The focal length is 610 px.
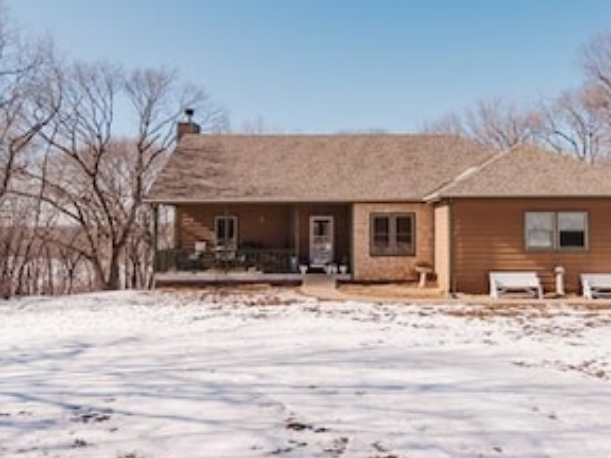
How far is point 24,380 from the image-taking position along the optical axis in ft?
24.9

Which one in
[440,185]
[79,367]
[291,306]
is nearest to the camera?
[79,367]

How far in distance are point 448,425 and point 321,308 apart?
907cm

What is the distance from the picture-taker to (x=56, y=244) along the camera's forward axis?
1471 inches

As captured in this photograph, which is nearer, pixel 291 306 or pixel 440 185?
pixel 291 306

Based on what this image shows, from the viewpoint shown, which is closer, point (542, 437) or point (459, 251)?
point (542, 437)

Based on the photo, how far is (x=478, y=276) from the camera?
56.3ft

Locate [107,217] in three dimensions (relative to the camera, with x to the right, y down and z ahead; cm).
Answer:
(-1060, -71, 3377)

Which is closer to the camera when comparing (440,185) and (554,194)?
(554,194)

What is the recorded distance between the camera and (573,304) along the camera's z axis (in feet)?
50.4

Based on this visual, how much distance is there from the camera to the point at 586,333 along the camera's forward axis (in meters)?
11.0

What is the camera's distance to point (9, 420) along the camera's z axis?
6.04m

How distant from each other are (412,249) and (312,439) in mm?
15411

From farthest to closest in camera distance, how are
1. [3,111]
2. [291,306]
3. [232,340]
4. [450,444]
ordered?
[3,111], [291,306], [232,340], [450,444]

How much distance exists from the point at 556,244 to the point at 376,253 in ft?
19.3

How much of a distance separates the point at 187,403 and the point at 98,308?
32.3 feet

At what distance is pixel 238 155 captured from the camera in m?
23.3

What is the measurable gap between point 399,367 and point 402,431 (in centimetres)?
244

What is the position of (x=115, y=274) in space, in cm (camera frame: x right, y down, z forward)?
(-945, 221, 3165)

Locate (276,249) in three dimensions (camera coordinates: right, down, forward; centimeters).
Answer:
(-93, 66, 2143)

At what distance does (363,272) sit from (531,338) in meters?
10.1

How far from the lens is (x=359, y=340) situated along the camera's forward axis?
33.5ft

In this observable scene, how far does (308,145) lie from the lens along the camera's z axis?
23.9m
